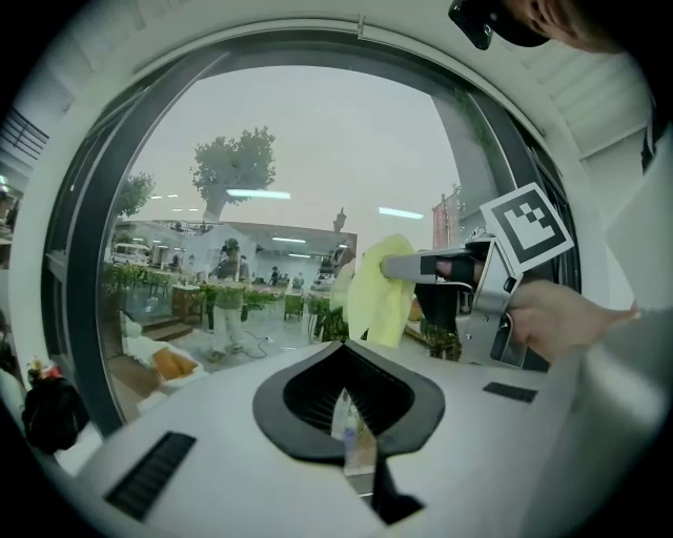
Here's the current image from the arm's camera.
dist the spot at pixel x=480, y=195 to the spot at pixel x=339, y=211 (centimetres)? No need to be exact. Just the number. 87
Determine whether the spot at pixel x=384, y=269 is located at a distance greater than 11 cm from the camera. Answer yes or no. yes
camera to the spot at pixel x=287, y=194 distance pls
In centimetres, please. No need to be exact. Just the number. 59
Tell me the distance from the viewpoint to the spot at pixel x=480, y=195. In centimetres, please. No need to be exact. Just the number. 71
